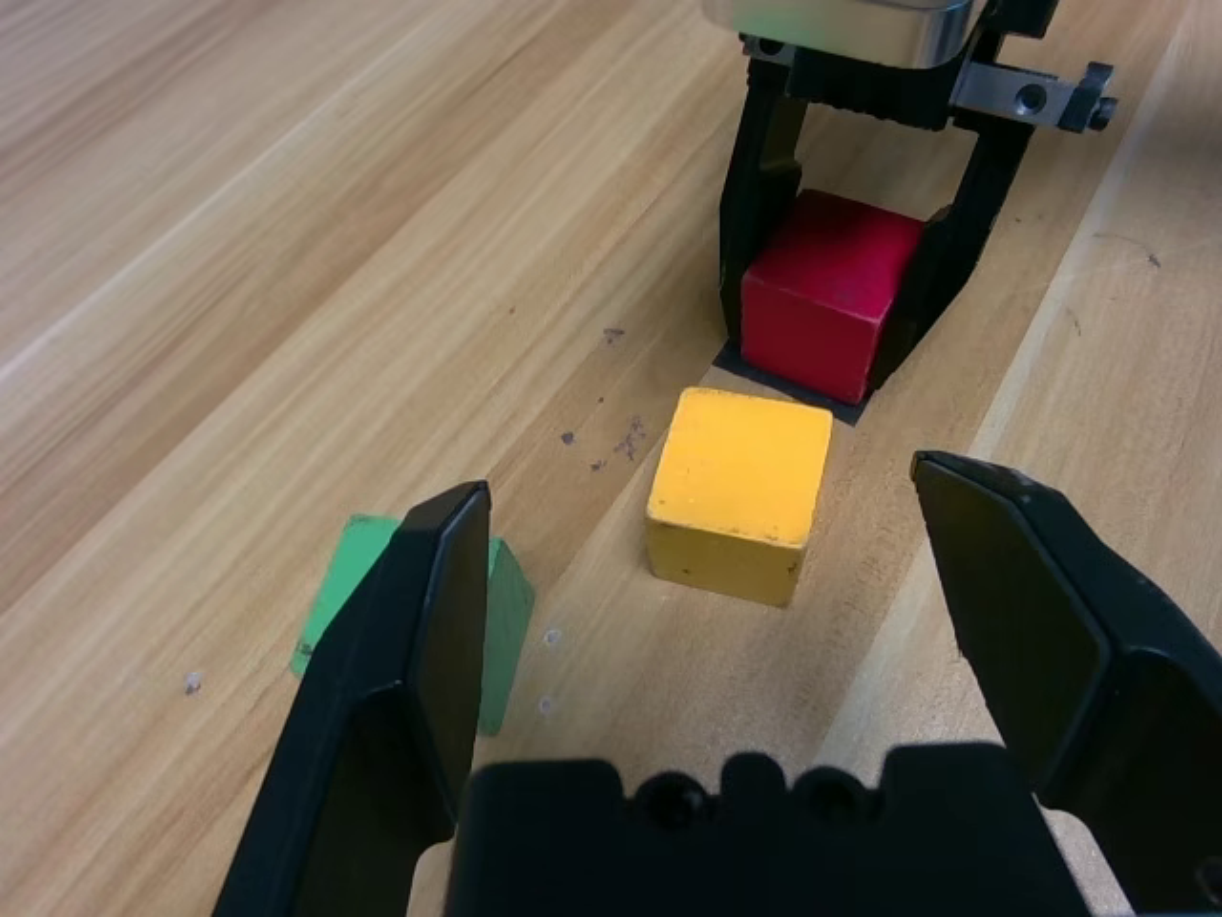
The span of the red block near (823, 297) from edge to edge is 4.1 centimetres.
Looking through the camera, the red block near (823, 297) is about 20.8 centimetres away.
